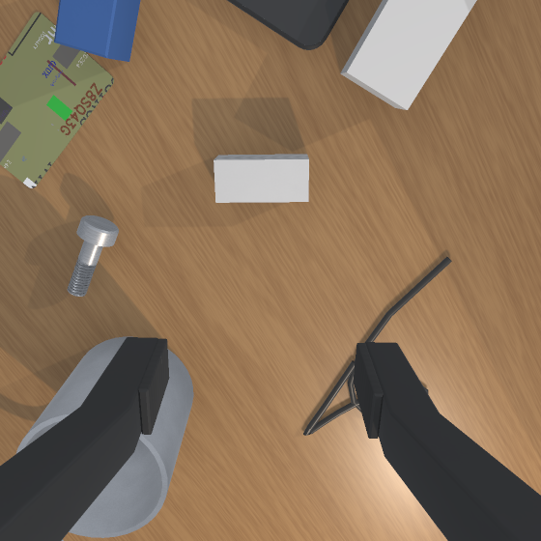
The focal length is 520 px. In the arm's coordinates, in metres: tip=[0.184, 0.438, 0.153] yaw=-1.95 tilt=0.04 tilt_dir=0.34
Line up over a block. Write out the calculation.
Block: at (261, 178)
Spot straight below the gripper: (273, 203)
Gap right in the picture: about -0.006 m
Gap up in the picture: about 0.019 m
Picture right, in the arm's axes = (cos(yaw), sin(yaw)) = (cos(-1.95), sin(-1.95)) = (-0.370, -0.929)
Picture up, in the arm's axes = (-sin(yaw), cos(yaw)) = (0.929, -0.370)
Move = gap right * picture right + gap up * picture up = -0.006 * (-0.370, -0.929) + 0.019 * (0.929, -0.370) = (0.020, -0.001) m
New position = tip + move = (0.184, 0.438) + (0.020, -0.001) = (0.204, 0.437) m
Distance to move = sqrt(0.020^2 + (-0.001)^2) = 0.02002 m
Lined up before moving (within 0.02 m)? 0.02002 >= 0.02, so no
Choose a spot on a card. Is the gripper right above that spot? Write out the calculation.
Card: at (43, 99)
Spot straight below the gripper: (273, 203)
Gap right in the picture: about -0.135 m
Gap up in the picture: about 0.057 m
Picture right, in the arm's axes = (cos(yaw), sin(yaw)) = (cos(-1.95), sin(-1.95)) = (-0.370, -0.929)
Picture up, in the arm's axes = (-sin(yaw), cos(yaw)) = (0.929, -0.370)
Move = gap right * picture right + gap up * picture up = -0.135 * (-0.370, -0.929) + 0.057 * (0.929, -0.370) = (0.103, 0.104) m
New position = tip + move = (0.184, 0.438) + (0.103, 0.104) = (0.287, 0.542) m
Distance to move = sqrt(0.103^2 + 0.104^2) = 0.146 m
Lined up (within 0.02 m)? 0.146 >= 0.02, so no
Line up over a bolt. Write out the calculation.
Bolt: at (91, 250)
Spot straight below the gripper: (273, 203)
Gap right in the picture: about -0.109 m
Gap up in the picture: about -0.029 m
Picture right, in the arm's axes = (cos(yaw), sin(yaw)) = (cos(-1.95), sin(-1.95)) = (-0.370, -0.929)
Picture up, in the arm's axes = (-sin(yaw), cos(yaw)) = (0.929, -0.370)
Move = gap right * picture right + gap up * picture up = -0.109 * (-0.370, -0.929) + (-0.029) * (0.929, -0.370) = (0.013, 0.112) m
New position = tip + move = (0.184, 0.438) + (0.013, 0.112) = (0.197, 0.550) m
Distance to move = sqrt(0.013^2 + 0.112^2) = 0.113 m
Lined up before moving (within 0.02 m)? 0.113 >= 0.02, so no
